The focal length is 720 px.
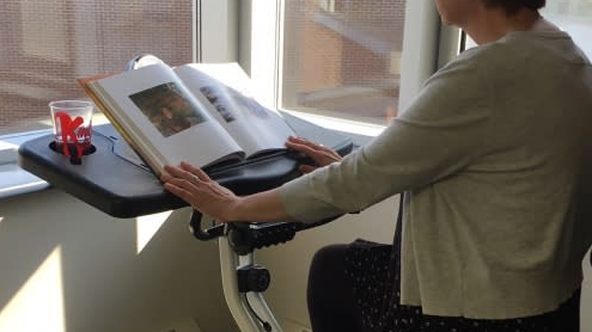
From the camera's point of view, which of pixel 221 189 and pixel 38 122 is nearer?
pixel 221 189

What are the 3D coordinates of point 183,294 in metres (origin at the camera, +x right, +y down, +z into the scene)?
(-0.36, 0.40, 2.30)

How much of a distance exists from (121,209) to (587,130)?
0.73 m

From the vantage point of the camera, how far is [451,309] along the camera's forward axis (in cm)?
110

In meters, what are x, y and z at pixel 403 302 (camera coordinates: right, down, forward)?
(0.17, 0.21, 1.14)

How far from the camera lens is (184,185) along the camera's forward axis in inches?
46.4

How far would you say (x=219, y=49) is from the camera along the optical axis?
2338 mm

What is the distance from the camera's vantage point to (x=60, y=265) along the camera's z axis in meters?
1.96

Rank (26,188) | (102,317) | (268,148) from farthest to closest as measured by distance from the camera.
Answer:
(102,317) → (26,188) → (268,148)

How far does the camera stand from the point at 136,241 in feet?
7.00

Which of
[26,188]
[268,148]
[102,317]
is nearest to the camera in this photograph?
[268,148]

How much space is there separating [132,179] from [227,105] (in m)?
0.26

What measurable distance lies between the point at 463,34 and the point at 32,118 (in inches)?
48.4

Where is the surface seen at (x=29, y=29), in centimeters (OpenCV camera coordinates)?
(-72, -37, 193)

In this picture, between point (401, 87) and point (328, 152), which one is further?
point (401, 87)

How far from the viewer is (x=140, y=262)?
7.08 feet

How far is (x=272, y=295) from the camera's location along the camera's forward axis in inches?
95.5

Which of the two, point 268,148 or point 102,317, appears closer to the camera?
point 268,148

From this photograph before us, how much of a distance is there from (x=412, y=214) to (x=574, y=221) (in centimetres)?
27

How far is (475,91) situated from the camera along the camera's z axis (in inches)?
40.1

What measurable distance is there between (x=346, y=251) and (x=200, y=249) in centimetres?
92

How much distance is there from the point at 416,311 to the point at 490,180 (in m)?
0.24

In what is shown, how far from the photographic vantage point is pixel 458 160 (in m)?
1.06
